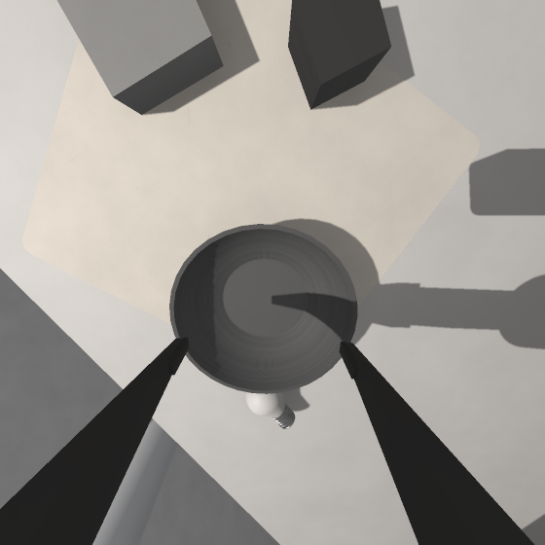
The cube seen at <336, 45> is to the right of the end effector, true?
yep
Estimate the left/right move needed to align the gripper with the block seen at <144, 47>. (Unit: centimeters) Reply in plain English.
To line the gripper up with the block seen at <144, 47>, it needs to move 6.3 cm left.
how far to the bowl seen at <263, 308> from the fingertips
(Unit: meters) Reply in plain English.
The bowl seen at <263, 308> sits 0.066 m from the gripper's fingertips.
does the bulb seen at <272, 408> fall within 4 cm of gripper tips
nope
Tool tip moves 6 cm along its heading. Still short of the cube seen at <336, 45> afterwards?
nope
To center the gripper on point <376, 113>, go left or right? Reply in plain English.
To line up with point <376, 113>, the gripper must shift right.
